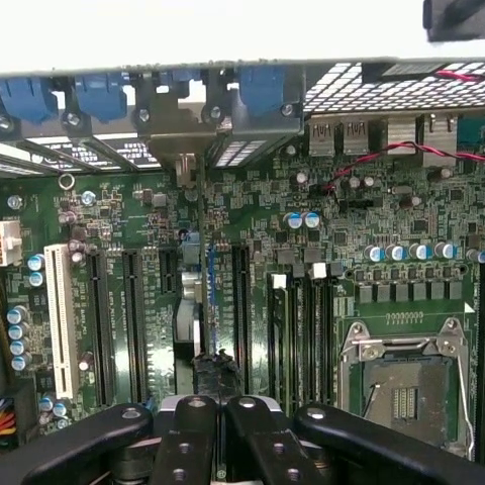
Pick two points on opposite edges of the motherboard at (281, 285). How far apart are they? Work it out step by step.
Actual span ≈ 27.4 cm
Edges: (7, 269), (479, 297)
Span in the image = √((479 − 7)² + (297 − 269)²) = 473 px
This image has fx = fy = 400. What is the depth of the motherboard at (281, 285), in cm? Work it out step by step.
Depth = focal length × actual span ÷ span in the image = 400 × 27.4 ÷ 473 = 23.2 cm
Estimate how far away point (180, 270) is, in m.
0.23
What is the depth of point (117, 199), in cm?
22.4
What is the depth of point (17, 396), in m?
0.21
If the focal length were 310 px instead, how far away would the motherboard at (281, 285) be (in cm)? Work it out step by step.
Depth = focal length × actual span ÷ span in the image = 310 × 27.4 ÷ 473 = 18.0 cm
